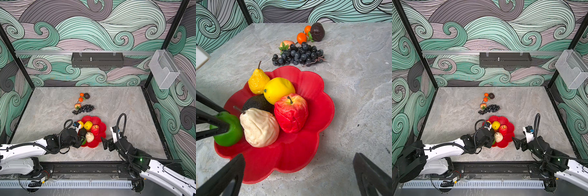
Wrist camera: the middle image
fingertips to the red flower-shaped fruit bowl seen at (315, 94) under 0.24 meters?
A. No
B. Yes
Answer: B
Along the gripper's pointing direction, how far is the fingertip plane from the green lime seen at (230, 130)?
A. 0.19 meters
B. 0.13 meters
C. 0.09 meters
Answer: C
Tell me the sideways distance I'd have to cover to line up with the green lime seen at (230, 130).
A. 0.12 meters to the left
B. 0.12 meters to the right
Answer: A
